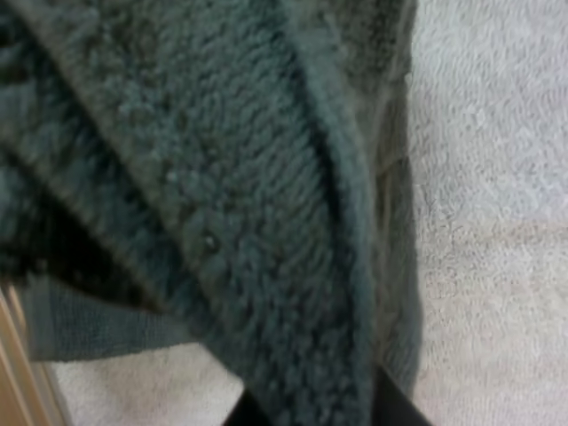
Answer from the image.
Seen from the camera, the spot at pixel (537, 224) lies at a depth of 9.6 inches.
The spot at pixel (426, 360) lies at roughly 10.8 inches from the camera.
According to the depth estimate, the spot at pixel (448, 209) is 9.4 inches from the camera.
